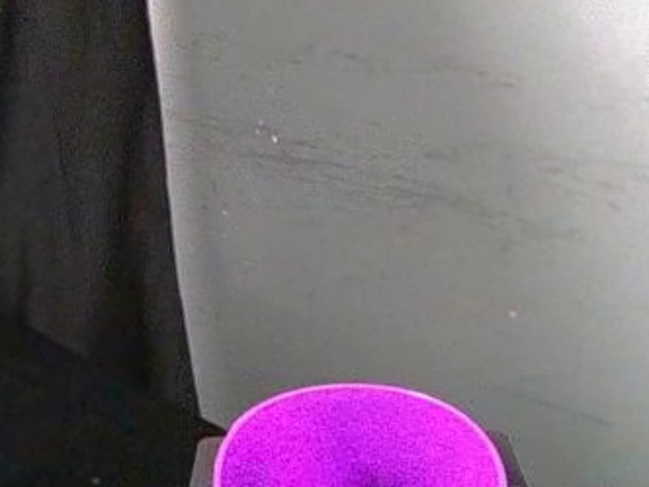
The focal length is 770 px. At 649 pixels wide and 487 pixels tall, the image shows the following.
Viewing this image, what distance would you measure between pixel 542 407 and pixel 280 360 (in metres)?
0.36

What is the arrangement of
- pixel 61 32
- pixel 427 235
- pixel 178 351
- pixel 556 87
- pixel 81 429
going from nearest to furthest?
pixel 81 429
pixel 556 87
pixel 427 235
pixel 61 32
pixel 178 351

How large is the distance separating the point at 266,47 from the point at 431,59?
0.725 feet

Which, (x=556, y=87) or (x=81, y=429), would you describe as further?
(x=556, y=87)

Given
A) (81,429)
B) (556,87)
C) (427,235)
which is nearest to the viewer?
(81,429)

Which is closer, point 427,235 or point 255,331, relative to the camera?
point 427,235

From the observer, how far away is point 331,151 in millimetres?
892

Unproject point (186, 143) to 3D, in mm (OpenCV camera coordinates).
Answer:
(-187, -136, 1032)

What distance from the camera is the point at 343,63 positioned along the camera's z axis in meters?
0.85

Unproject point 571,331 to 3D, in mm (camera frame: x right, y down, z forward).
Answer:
(245, 86, 779)

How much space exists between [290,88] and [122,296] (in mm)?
357

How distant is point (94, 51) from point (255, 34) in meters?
0.21

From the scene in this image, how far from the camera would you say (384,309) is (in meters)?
0.91

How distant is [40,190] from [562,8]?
2.197 feet

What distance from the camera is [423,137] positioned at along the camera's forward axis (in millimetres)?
814

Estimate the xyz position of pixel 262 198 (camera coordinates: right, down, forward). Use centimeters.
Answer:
(-7.8, -5.8, 97.6)

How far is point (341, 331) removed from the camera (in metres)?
0.96

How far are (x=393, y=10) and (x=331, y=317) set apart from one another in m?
0.38

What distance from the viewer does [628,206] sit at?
71.0 cm

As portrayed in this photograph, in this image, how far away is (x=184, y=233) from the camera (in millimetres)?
1082

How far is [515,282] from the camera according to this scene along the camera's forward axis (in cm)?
79.9

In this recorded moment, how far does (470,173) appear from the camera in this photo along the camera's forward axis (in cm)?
79.3

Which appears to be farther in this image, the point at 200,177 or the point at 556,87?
the point at 200,177
